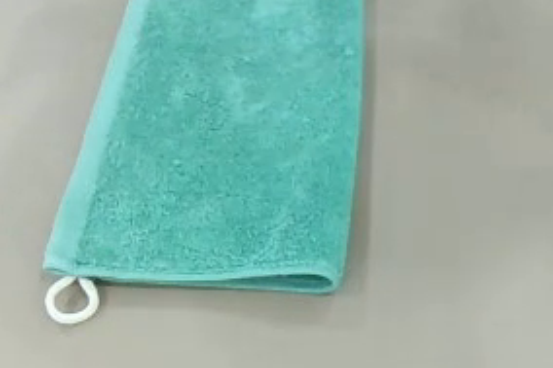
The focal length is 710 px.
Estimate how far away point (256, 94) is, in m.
0.45
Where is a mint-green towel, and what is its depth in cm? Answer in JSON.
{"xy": [215, 174], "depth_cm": 42.2}
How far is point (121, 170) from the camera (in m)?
0.43
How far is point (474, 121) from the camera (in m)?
0.43
